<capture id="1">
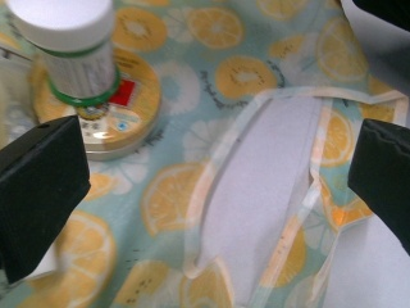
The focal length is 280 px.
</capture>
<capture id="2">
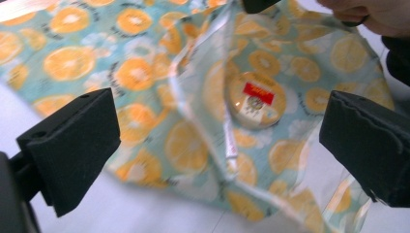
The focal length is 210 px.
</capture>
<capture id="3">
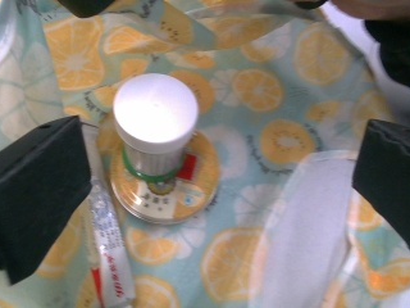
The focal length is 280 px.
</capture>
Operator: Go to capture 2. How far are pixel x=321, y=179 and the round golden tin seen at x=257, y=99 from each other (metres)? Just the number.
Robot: 0.115
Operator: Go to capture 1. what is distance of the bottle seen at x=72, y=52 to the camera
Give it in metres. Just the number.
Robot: 0.117
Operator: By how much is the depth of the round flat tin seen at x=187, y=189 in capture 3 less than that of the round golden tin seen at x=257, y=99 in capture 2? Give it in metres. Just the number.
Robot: 0.066
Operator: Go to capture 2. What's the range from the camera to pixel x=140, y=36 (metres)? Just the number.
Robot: 0.281
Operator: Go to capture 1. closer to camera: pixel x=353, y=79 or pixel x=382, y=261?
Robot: pixel x=382, y=261
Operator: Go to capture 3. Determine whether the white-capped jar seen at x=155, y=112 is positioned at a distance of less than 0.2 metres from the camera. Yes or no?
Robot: Yes.
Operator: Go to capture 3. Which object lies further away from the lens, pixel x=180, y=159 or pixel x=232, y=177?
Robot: pixel x=232, y=177
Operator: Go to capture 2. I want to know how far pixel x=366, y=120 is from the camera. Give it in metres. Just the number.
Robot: 0.066
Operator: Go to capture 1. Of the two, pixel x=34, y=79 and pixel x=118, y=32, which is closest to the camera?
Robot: pixel x=34, y=79
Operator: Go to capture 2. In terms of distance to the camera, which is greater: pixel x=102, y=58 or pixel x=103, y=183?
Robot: pixel x=102, y=58
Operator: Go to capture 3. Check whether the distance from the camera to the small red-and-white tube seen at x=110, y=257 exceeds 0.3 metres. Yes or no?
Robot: No.
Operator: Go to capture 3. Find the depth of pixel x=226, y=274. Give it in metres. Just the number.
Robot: 0.179
